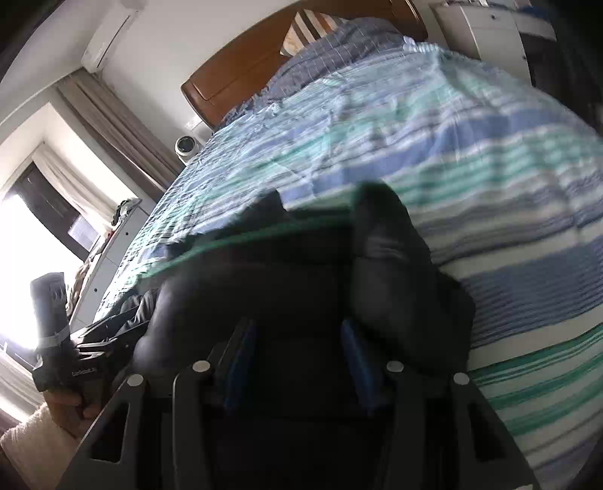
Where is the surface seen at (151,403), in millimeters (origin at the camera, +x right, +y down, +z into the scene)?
(-52, 51, 59)

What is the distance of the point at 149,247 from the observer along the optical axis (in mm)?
587

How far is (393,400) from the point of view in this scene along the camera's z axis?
60 mm

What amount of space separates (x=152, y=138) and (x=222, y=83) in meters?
1.051

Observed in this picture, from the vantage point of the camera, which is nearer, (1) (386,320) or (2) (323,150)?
(1) (386,320)

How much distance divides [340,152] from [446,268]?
0.273 meters

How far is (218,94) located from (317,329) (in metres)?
1.924

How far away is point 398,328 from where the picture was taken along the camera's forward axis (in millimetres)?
91

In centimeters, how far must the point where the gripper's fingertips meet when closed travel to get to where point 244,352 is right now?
4.5

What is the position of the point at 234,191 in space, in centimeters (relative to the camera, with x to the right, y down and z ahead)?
(-14.1, -15.7, 49.2)

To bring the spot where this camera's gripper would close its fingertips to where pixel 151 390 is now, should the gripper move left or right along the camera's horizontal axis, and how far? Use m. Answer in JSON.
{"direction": "left", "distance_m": 0.056}

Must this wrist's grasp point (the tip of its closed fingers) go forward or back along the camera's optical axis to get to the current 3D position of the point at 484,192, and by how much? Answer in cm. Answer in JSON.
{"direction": "forward", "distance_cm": 2.3}

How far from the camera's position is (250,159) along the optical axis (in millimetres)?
580

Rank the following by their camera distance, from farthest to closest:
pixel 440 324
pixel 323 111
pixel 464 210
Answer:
pixel 323 111 > pixel 464 210 > pixel 440 324

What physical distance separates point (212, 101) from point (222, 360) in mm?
1976

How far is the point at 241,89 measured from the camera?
4.353 ft

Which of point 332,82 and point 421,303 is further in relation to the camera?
point 332,82

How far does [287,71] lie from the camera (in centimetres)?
104.5

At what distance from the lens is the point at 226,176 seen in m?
0.598

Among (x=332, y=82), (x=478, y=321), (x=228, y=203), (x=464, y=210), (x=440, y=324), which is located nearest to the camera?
(x=440, y=324)

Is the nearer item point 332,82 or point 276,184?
point 276,184

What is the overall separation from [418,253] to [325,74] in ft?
4.001

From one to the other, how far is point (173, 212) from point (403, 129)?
69.3 centimetres

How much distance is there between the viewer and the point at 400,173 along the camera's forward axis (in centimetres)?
22.9

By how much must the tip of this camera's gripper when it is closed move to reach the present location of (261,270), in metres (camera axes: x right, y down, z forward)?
(-0.022, -0.031, 0.004)

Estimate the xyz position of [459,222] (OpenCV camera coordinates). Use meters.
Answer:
(0.136, -0.032, 0.156)

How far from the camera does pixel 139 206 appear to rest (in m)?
1.818
